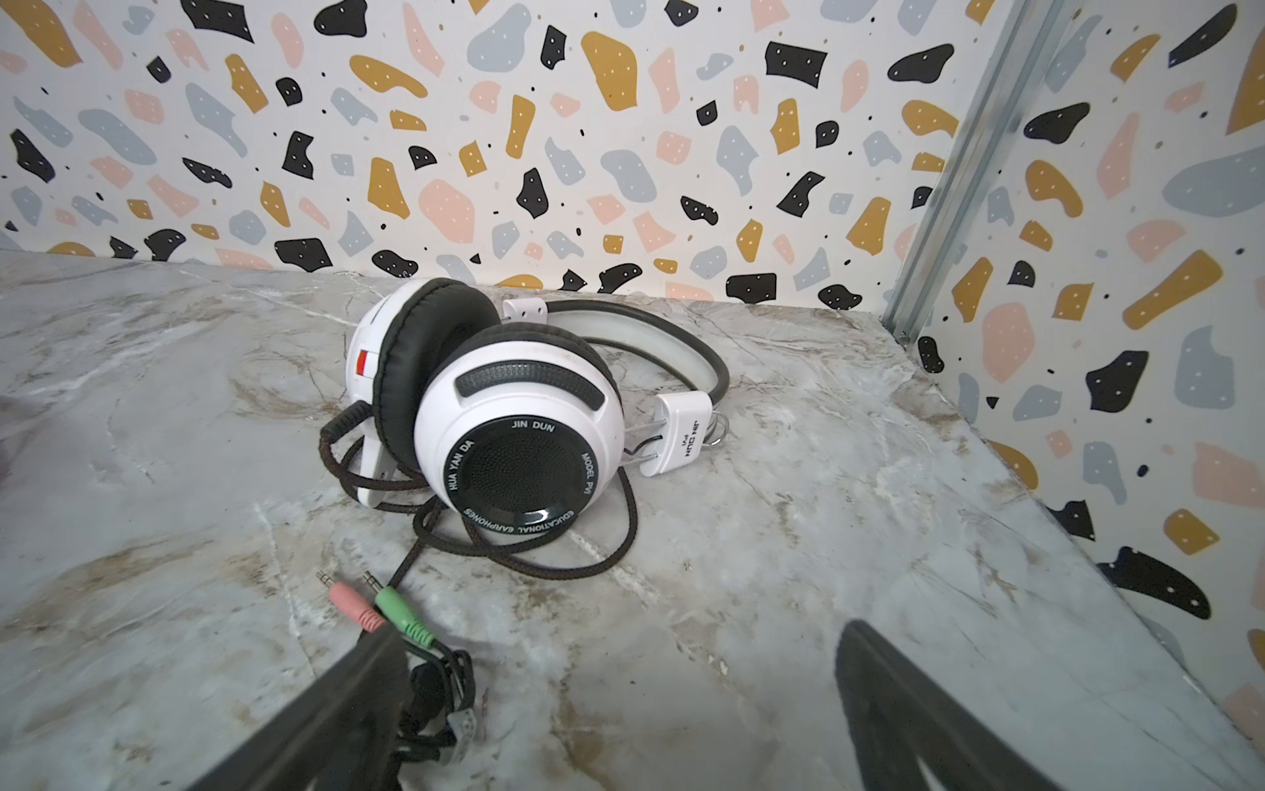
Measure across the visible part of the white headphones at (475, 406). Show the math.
Actual span ≈ 18.7 cm
Opposite edges: (347, 388), (707, 439)
Span in pixels = √((707 - 347)² + (439 - 388)²) = 364 px
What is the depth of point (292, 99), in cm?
41.3
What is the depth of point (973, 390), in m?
0.41
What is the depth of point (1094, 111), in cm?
32.4
